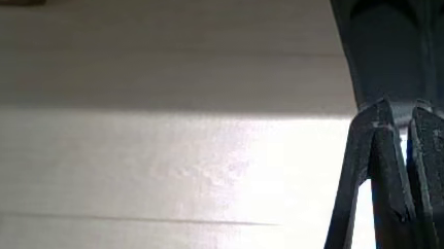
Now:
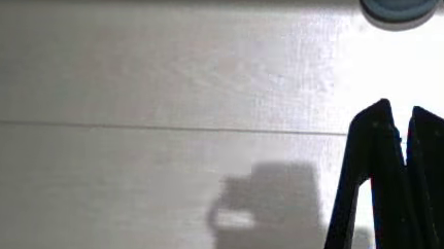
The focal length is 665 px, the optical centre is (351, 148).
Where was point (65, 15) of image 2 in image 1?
[102, 123]
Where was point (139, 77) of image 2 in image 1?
[163, 176]
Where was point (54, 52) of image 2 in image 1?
[89, 155]
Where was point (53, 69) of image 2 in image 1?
[87, 169]
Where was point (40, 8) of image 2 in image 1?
[81, 117]
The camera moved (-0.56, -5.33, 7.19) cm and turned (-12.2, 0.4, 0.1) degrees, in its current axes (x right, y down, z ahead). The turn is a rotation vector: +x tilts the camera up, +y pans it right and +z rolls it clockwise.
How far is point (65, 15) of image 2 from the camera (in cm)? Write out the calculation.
In image 1: (102, 123)
Lens distortion: small
Corrected for the turn = (102, 123) rotated by (12.2, -0.4, -0.1) degrees = (89, -22)
Shift in y = -22 − 15 = -37 px
Pixels from centre = -22 − 148 = -170 px
Depth = (focal length × move down − pixels from centre × move ahead) ÷ shift = (665 × (-5.33) − (-170) × 7.19) ÷ (-37) = (-3544.45 − (-1222.3)) ÷ (-37) = -2322.15 ÷ (-37) = 62.8 cm
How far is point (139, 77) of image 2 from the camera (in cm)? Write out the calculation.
In image 1: (163, 176)
Lens distortion: small
Corrected for the turn = (163, 176) rotated by (12.2, -0.4, -0.1) degrees = (155, 34)
Shift in y = 34 − 77 = -43 px
Pixels from centre = 34 − 148 = -114 px
Depth = (focal length × move down − pixels from centre × move ahead) ÷ shift = (665 × (-5.33) − (-114) × 7.19) ÷ (-43) = (-3544.45 − (-819.66)) ÷ (-43) = -2724.79 ÷ (-43) = 63.4 cm
